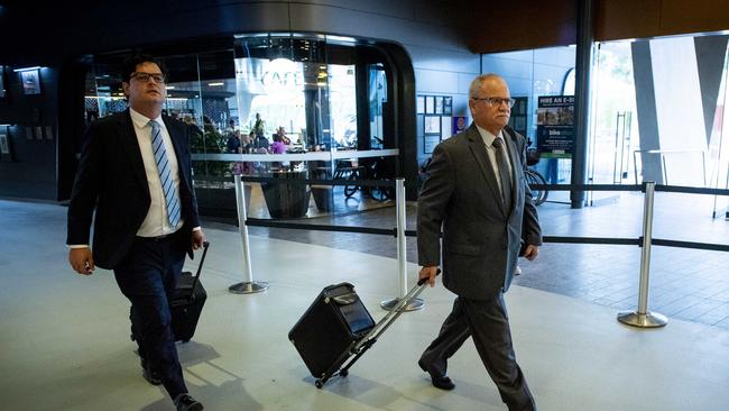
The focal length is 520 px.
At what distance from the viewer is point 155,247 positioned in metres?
2.62

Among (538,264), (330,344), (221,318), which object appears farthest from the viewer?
(538,264)

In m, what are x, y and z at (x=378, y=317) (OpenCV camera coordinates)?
(0.11, 0.86, 4.01)

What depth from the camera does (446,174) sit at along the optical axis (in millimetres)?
2291

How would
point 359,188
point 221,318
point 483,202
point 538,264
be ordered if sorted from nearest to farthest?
point 483,202 → point 221,318 → point 538,264 → point 359,188

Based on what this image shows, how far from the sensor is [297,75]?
8086 mm

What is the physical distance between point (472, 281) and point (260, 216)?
6.67m

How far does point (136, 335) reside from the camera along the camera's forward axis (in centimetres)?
307

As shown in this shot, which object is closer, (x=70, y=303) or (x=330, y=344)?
(x=330, y=344)

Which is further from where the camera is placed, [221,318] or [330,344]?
[221,318]

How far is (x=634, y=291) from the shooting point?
4.52 meters

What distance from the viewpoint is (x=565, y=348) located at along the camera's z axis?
10.9ft

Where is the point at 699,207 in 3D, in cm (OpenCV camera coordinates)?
(568, 3, 887)

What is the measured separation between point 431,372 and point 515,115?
888 cm

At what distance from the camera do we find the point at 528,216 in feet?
8.66

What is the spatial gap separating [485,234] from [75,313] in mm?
3609

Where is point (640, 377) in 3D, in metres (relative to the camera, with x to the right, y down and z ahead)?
(1.55, 0.96, 2.93)

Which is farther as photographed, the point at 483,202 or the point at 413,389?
the point at 413,389

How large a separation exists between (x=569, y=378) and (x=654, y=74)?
9495 millimetres

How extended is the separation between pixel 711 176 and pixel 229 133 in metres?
8.39

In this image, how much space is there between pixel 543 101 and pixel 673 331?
6.92 meters

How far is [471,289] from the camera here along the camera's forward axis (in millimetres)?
2295

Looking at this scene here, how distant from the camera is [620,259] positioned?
5617 mm
